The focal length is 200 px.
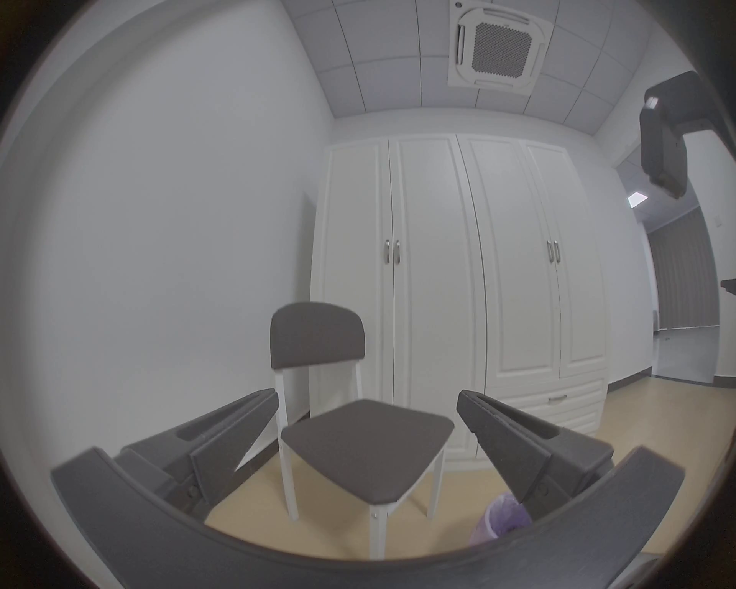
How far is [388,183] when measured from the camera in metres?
0.931

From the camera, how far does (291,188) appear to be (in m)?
1.124

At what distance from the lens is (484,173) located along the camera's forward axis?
839 millimetres

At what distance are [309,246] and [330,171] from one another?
21.10 inches

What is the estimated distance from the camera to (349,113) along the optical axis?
5.695ft

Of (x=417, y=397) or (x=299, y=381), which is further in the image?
(x=299, y=381)

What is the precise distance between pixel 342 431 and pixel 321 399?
1.409ft

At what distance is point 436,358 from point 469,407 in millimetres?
782

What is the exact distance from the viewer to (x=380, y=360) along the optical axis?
0.834 metres

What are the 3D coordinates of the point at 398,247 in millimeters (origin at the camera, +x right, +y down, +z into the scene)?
(138, -215, 876)

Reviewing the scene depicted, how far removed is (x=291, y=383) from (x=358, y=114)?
2652mm

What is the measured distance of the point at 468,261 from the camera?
31.93 inches

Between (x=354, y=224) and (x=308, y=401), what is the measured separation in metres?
1.146

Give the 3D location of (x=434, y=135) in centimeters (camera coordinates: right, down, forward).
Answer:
(38.3, -90.7, 90.6)

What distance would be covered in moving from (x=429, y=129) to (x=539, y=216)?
1482 mm

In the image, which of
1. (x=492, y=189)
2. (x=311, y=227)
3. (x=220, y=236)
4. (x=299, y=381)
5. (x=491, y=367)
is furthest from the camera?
(x=311, y=227)

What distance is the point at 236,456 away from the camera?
55 mm

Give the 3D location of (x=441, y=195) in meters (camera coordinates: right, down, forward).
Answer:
(0.360, -0.488, 0.870)

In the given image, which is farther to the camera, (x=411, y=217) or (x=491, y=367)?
(x=411, y=217)

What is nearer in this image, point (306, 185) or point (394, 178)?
point (394, 178)

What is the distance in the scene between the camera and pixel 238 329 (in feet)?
2.410

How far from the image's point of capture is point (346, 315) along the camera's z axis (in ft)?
2.445

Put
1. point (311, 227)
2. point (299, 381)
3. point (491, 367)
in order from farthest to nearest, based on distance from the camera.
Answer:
point (311, 227)
point (299, 381)
point (491, 367)
